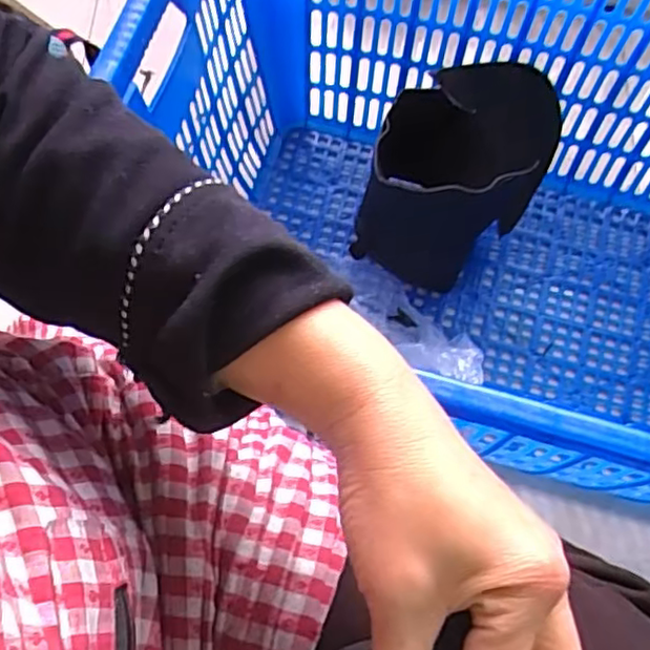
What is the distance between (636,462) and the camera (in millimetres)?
449

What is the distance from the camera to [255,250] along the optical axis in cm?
25.0

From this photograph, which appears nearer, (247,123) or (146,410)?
(146,410)

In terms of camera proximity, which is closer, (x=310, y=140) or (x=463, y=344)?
(x=463, y=344)

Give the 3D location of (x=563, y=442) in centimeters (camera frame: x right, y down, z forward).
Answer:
(15.8, 7.8, 44.9)

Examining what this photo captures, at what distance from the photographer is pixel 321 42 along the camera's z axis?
860 millimetres

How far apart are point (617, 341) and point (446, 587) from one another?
732 millimetres

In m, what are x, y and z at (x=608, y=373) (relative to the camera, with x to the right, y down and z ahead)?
(0.360, 0.061, 0.863)

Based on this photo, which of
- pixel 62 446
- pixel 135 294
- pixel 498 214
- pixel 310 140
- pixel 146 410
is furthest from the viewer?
pixel 310 140

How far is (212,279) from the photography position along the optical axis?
248mm

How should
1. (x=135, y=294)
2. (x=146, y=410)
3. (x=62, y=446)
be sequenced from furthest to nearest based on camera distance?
(x=146, y=410), (x=62, y=446), (x=135, y=294)

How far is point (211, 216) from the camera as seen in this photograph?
263mm

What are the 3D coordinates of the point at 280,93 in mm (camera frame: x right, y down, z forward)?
(-60, -313, 930)

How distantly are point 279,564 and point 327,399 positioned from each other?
0.422ft

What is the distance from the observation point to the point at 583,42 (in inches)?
30.40

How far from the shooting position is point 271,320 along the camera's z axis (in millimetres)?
255

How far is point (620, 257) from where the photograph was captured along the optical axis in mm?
926

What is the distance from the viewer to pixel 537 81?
0.83 meters

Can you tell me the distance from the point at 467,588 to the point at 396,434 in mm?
57

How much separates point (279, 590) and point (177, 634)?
5.1 cm

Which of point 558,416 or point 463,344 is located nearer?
point 558,416

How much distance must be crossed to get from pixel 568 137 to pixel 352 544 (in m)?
0.79

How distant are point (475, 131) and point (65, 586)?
696 mm
